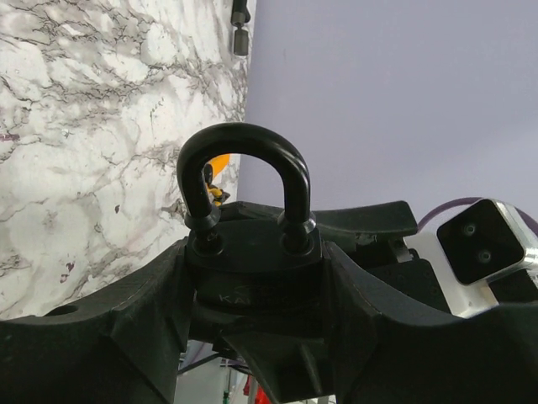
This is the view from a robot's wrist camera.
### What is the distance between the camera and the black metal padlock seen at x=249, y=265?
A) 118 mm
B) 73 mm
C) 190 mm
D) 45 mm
A) 118 mm

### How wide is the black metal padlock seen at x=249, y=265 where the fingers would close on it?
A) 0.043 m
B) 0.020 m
A) 0.043 m

